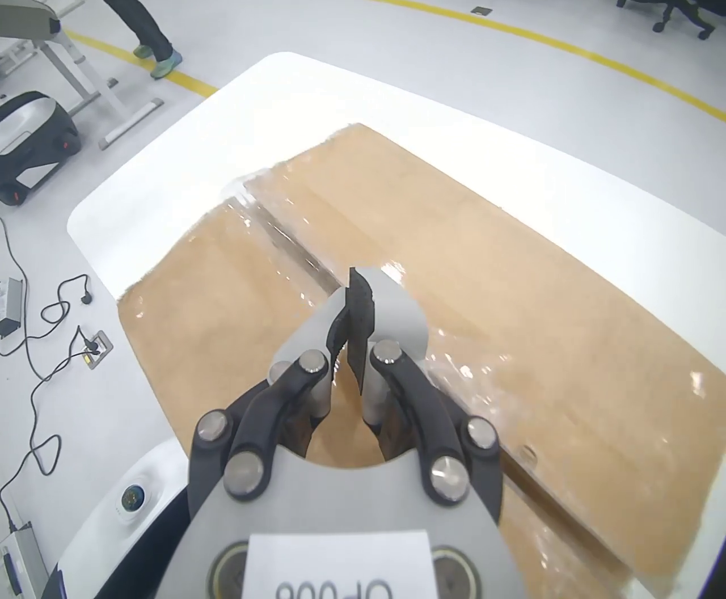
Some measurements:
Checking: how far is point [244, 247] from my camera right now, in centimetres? Approximately 18.1 centimetres
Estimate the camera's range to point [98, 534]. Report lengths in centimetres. Approximately 48.9 centimetres
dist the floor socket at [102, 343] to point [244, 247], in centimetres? Approximately 125.7 centimetres
